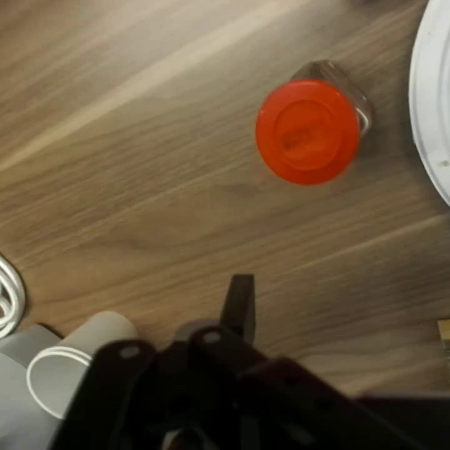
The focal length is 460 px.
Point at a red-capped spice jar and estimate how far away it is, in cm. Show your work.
Position in the image: (316, 114)
Edges: (276, 89), (348, 163)
Span in the image = √((348 - 276)² + (163 - 89)²) = 103 px
Actual span ≈ 4.2 cm
Depth = focal length × actual span / span in the image = 460 × 4.2 / 103 = 18.8 cm
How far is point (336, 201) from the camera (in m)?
0.310
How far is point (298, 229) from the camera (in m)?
0.322
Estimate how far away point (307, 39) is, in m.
0.277
